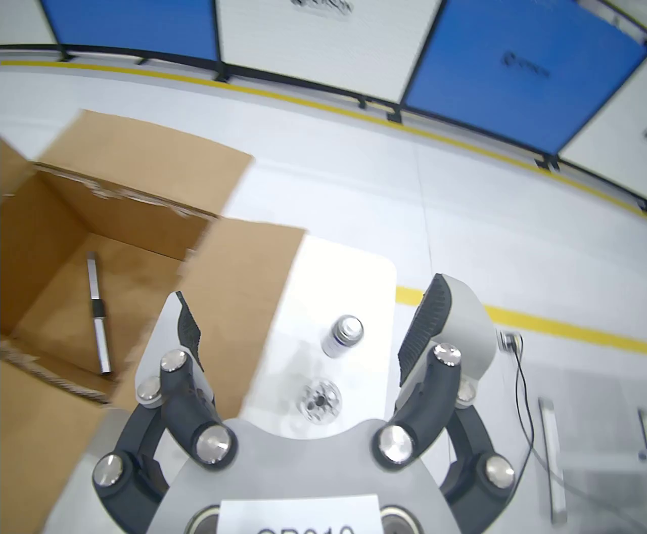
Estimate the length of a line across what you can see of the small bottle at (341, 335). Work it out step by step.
Actual size ≈ 4.0 cm
Edges: (332, 326), (352, 346)
Apparent size = √((352 - 332)² + (346 - 326)²) = 28 px
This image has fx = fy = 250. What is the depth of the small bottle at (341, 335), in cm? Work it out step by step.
Distance from the camera = focal length · actual size / apparent size = 250 · 4.0 / 28 = 35.7 cm
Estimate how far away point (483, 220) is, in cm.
157.4
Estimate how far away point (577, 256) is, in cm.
157.0
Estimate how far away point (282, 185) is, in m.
1.427
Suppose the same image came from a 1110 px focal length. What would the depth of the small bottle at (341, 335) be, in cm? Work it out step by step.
Distance from the camera = focal length · actual size / apparent size = 1110 · 4.0 / 28 = 158.6 cm
